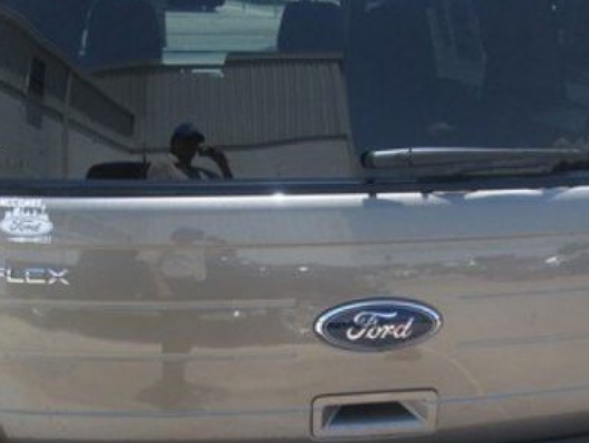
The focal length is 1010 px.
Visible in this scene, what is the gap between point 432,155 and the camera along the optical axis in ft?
7.33

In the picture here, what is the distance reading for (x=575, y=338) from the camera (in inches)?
91.8

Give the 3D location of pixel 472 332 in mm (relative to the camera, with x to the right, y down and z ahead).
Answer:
(398, 248, 2235)

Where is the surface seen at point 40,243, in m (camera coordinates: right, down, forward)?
(-0.52, 0.04, 2.06)

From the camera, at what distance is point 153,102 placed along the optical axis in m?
2.17

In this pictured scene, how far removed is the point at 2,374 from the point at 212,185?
602mm

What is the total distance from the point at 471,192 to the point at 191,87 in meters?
0.65

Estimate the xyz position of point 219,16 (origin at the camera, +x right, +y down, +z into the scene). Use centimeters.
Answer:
(-17, -47, 237)

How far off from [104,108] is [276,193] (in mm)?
409

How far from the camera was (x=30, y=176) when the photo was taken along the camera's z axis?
2.11 meters

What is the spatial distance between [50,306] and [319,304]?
57cm

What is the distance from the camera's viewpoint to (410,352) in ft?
7.23

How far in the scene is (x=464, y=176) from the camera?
88.8 inches

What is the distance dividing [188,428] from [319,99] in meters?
0.77

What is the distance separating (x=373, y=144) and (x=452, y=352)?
19.5 inches

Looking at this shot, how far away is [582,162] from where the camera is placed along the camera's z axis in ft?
7.74

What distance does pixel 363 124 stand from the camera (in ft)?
7.33

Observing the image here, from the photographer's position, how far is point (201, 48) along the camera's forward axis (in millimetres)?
2300
